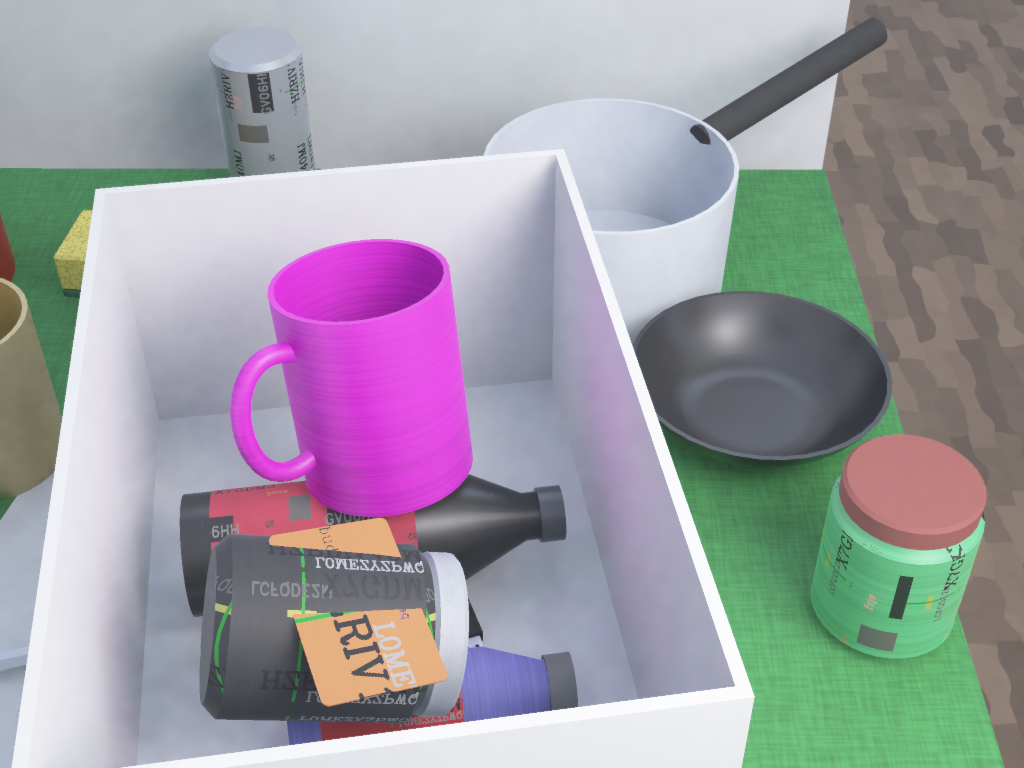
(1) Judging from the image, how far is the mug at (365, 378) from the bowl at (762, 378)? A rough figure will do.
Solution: 329mm.
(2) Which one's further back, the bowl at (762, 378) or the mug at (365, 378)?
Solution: The bowl.
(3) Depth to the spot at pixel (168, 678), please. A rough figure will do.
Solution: 698mm.
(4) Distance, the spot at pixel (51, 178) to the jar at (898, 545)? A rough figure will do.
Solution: 727mm.
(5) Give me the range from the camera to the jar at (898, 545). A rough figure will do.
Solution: 653mm.
